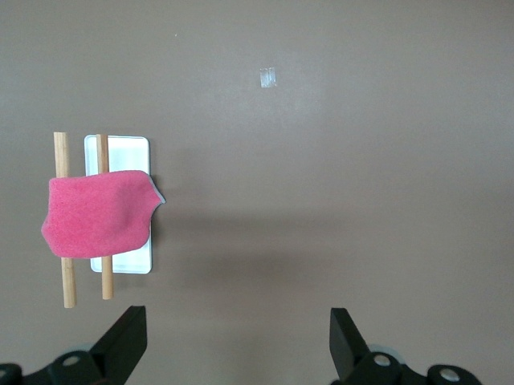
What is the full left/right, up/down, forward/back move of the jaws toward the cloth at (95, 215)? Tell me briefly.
About 8.2 inches left, 0.6 inches up and 9.9 inches forward.
